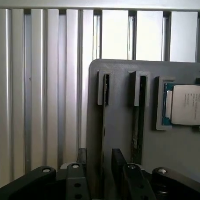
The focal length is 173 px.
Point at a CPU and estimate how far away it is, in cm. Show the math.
Position in the image: (189, 105)
Edge pixels: (187, 125), (188, 84)
Span in the image = sqrt((188 - 187)**2 + (125 - 84)**2) = 41 px
Real span ~ 4.3 cm
Depth = focal length * real span / span in the image = 173 * 4.3 / 41 = 18.1 cm
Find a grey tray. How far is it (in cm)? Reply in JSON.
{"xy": [190, 150], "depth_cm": 19.7}
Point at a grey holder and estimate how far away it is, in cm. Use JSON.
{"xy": [173, 150], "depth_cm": 19.7}
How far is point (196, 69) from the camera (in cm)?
19.2
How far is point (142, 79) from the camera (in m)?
0.172
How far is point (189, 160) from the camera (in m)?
0.197
